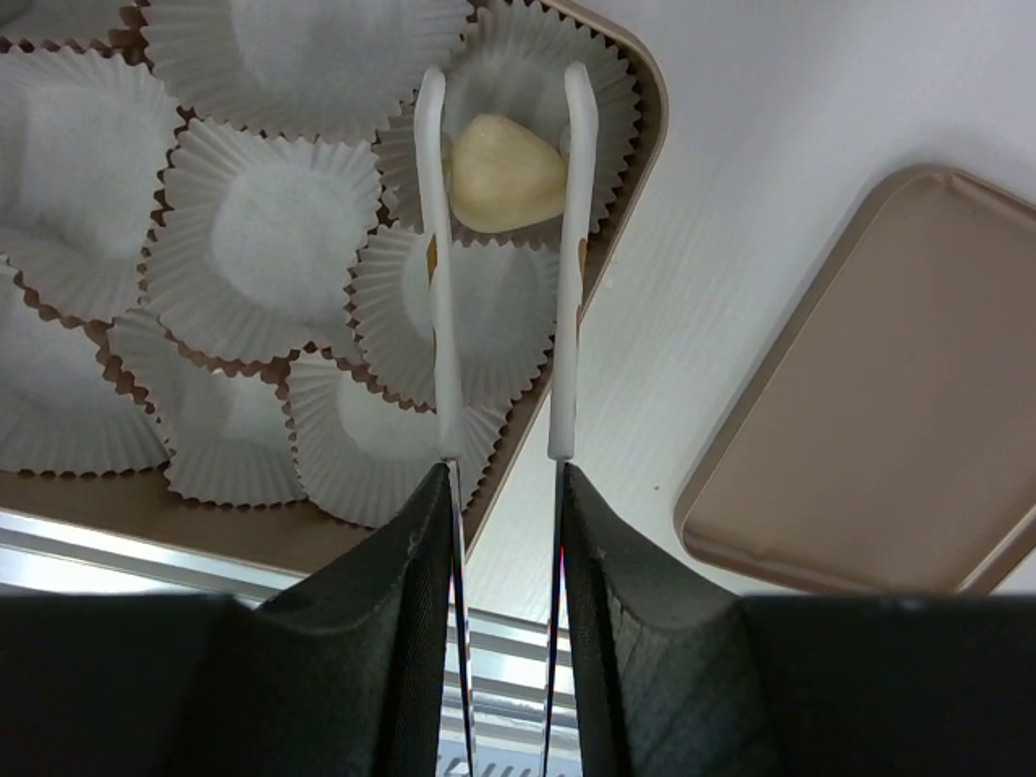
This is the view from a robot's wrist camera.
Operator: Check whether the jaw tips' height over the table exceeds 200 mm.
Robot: no
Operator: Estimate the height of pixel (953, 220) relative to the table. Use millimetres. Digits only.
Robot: 0
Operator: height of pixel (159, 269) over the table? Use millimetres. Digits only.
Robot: 27
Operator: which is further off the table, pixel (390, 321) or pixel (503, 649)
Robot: pixel (390, 321)
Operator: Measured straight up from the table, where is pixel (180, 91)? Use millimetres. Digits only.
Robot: 27
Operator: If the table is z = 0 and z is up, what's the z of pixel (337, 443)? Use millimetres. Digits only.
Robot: 22
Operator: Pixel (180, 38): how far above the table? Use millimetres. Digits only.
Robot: 25
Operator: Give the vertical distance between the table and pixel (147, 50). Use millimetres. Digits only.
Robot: 29
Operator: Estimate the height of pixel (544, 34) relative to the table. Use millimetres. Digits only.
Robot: 28
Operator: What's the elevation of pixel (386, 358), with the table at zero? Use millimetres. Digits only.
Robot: 29
